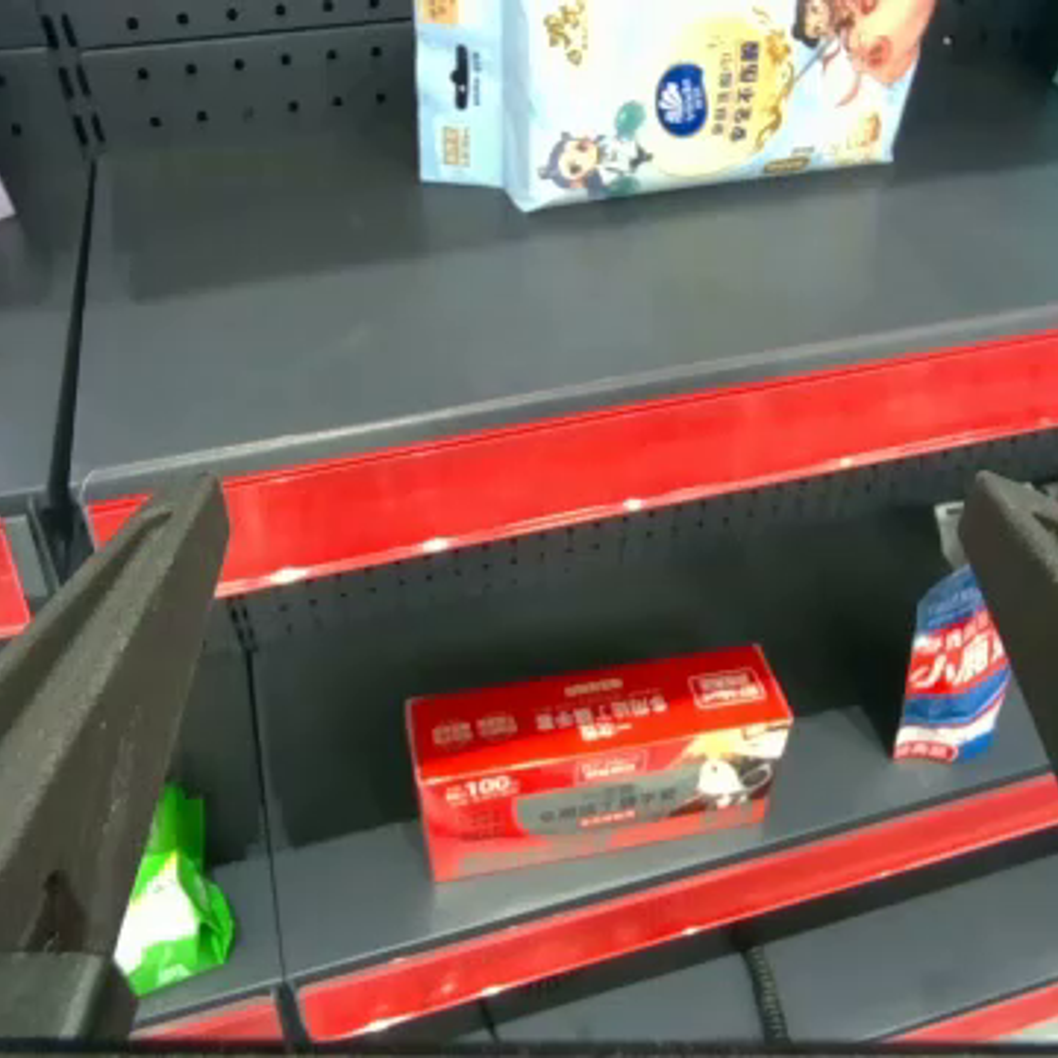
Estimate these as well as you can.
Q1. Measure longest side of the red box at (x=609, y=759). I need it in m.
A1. Roughly 0.237 m at its longest.

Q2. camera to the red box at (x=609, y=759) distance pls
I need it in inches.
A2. 23.5 in or so.

